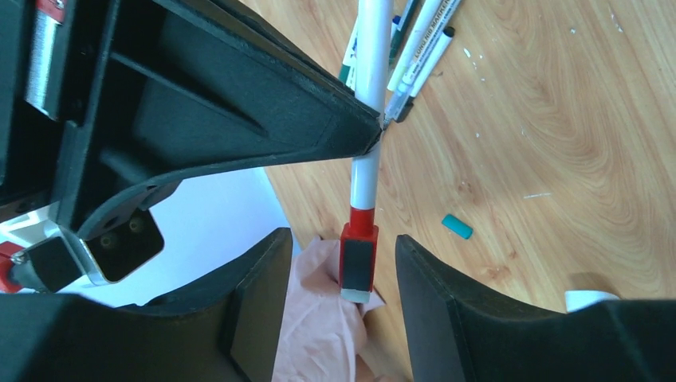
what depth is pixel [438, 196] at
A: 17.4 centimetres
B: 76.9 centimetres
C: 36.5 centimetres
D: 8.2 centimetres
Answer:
C
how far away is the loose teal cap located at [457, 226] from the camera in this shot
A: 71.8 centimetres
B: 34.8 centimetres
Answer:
B
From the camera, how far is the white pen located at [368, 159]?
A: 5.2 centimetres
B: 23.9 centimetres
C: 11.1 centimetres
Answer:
C
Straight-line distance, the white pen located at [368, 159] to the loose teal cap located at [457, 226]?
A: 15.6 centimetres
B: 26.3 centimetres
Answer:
B
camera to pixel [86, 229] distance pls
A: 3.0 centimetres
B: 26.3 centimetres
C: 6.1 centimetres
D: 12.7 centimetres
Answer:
D
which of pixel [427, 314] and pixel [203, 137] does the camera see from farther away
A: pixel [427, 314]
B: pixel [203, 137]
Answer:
B
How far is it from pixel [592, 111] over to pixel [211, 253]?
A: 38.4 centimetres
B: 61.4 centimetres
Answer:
B
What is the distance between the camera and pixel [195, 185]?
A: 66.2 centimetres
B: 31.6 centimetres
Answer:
A
